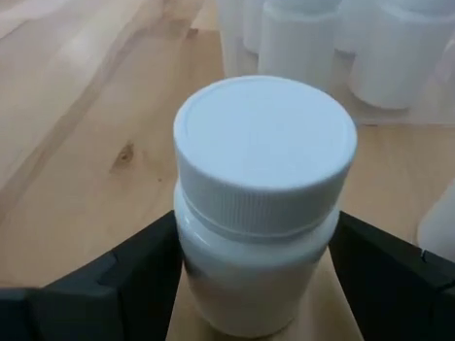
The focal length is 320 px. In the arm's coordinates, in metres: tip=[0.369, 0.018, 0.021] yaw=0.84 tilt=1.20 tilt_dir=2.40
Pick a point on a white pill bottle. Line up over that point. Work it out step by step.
White pill bottle: pixel (260, 186)
Going straight down, the gripper lands at: (257, 224)
Offset right in the image: about -0.007 m
Offset up in the image: about -0.029 m (as if seen from straight overhead; perspective puts the point's pixel above the landing spot)
Image right, in the arm's axes = (cos(yaw), sin(yaw)) = (cos(0.84), sin(0.84)) = (0.667, 0.745)
Image up, in the arm's axes = (-sin(yaw), cos(yaw)) = (-0.745, 0.667)
Move = offset right * image right + offset up * image up = -0.007 * (0.667, 0.745) + (-0.029) * (-0.745, 0.667) = (0.017, -0.025) m
Target = tip + move = (0.369, 0.018) + (0.017, -0.025) = (0.386, -0.007) m
Distance to move = sqrt(0.017^2 + (-0.025)^2) = 0.030 m
Lined up already (within 0.02 m)? 0.030 >= 0.02, so no
